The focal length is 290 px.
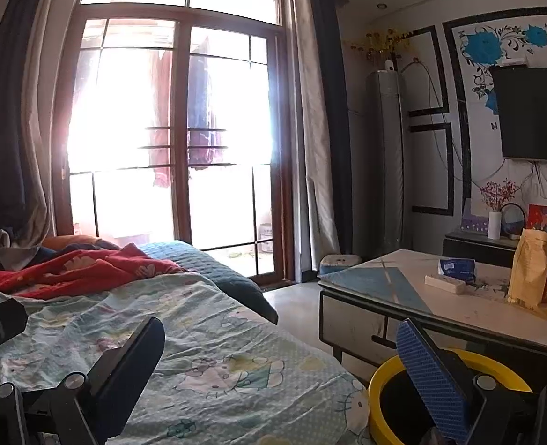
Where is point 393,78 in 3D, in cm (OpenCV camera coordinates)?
(103.4, -127.7, 213.6)

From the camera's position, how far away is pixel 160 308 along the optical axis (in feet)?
1.706

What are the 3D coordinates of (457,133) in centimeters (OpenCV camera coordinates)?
(156.6, -79.3, 201.6)

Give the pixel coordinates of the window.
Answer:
(171, 144)

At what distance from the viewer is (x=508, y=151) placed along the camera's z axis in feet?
5.204

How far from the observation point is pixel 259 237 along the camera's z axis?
7.600ft

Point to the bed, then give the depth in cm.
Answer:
[213,364], 34.3 cm

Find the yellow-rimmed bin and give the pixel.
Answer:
(381, 407)

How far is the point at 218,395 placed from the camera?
276 millimetres

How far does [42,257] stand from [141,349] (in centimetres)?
141.3

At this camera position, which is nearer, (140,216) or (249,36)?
(140,216)

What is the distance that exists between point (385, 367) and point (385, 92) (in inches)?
94.14

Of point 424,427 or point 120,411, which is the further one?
point 424,427

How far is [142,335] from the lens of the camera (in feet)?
0.287

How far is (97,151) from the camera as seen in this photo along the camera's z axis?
1.562 meters

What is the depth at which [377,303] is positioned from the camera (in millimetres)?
877

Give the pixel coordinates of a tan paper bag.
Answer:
[536, 275]

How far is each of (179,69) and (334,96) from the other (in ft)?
3.979

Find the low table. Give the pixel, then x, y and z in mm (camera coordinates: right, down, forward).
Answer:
(376, 275), at (420, 212, 1102)

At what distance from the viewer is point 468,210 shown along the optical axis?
1.998 metres

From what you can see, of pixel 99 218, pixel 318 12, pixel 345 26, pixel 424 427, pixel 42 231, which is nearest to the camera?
pixel 424 427

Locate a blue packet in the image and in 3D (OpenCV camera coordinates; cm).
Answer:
[456,267], at (71.6, 16.8, 95.2)

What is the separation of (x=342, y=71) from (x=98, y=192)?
2120 mm
